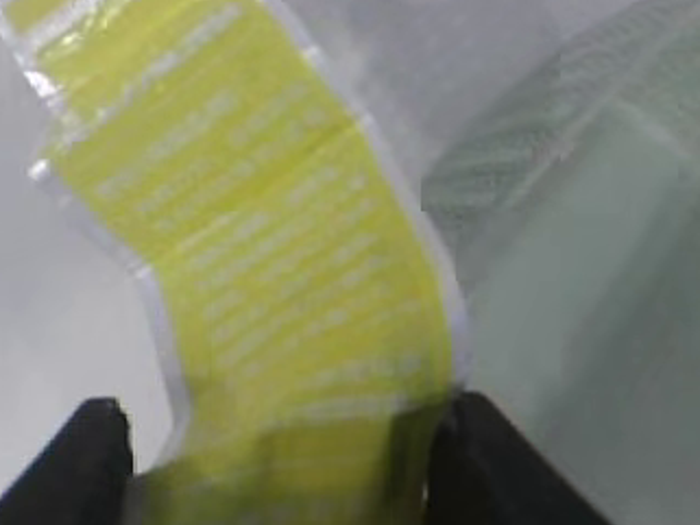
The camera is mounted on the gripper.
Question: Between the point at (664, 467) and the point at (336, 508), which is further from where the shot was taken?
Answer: The point at (664, 467), I'd say.

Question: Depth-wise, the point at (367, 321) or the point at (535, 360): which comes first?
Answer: It's the point at (367, 321).

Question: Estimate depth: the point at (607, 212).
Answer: The point at (607, 212) sits about 294 mm away.

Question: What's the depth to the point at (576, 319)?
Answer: Somewhere near 294 mm.

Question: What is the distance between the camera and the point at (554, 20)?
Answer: Close to 286 mm.

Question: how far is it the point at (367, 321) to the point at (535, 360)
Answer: Just about 180 mm.

